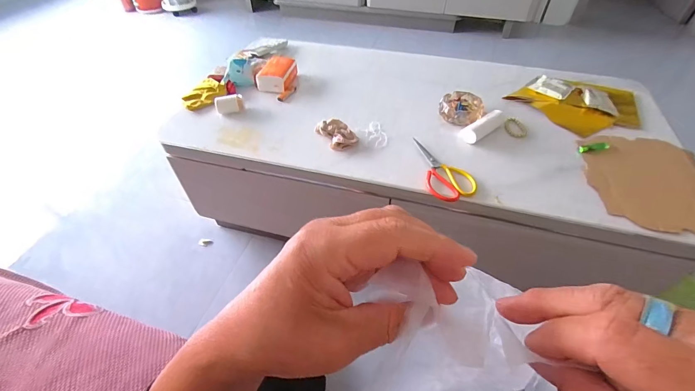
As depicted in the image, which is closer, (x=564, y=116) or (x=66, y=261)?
(x=564, y=116)

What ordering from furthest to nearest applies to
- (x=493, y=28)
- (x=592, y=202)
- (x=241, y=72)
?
(x=493, y=28), (x=241, y=72), (x=592, y=202)

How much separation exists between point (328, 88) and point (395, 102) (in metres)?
0.234

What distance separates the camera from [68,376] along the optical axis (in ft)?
1.668

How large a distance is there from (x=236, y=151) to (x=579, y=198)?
0.810 metres

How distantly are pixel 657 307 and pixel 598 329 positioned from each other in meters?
0.029

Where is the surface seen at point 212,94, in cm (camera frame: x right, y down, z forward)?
(-41.1, -30.9, 101.8)

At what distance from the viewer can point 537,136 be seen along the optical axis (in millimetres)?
889

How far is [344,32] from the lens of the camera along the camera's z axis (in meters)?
2.539

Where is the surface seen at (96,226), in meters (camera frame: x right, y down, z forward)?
(-0.935, 0.117, 1.243)

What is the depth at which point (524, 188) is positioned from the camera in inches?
30.94

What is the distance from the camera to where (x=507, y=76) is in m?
1.170

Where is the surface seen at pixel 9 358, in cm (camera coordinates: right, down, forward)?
(-52.5, 25.4, 51.8)

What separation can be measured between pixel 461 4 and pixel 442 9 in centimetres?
12.6

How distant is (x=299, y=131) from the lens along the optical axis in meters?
0.912

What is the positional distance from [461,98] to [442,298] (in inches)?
35.38

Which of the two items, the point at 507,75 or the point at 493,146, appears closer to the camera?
the point at 493,146

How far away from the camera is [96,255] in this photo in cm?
114.7

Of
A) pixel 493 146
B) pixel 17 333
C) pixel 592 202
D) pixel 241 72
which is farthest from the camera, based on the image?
pixel 241 72

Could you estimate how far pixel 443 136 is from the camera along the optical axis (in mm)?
897

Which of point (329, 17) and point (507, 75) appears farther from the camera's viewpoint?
point (329, 17)

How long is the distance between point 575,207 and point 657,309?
0.720 meters

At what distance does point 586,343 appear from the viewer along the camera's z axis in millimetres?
129
